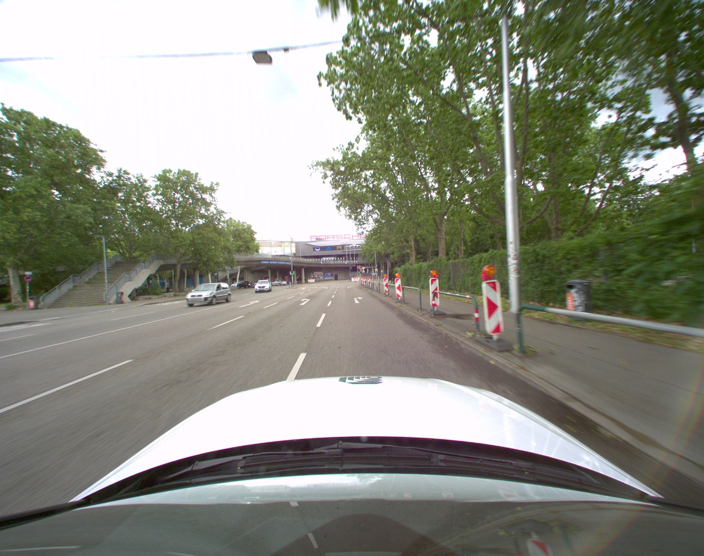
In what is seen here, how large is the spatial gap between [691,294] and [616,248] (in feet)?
6.05

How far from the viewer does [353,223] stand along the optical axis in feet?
127

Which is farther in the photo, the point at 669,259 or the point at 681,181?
the point at 669,259

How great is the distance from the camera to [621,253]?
643cm

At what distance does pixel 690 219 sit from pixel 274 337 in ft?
29.9

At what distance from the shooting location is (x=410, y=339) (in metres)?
6.31

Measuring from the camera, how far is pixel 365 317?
10.1m

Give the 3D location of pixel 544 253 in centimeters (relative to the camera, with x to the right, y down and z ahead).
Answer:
(627, -77, 878)

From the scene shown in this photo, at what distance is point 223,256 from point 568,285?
40.3 meters

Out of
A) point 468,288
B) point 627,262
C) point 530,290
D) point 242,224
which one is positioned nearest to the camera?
point 627,262

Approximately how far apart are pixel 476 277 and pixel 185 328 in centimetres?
1274

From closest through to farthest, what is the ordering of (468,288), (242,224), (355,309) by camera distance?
1. (355,309)
2. (468,288)
3. (242,224)

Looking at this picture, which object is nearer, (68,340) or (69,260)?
(68,340)

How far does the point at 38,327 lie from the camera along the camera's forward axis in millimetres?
11290

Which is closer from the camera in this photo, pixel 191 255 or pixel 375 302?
pixel 375 302

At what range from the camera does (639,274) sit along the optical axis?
595 centimetres

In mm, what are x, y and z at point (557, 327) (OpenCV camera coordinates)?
(4642, 1172, 6094)

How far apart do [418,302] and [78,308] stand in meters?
26.9

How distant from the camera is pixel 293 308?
13.5 m

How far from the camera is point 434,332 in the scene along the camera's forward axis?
7.00 meters

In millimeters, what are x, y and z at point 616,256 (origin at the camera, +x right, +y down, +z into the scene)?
(6529, -496, 6637)

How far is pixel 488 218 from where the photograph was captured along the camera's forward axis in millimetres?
13591

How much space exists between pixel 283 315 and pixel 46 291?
34.2 m
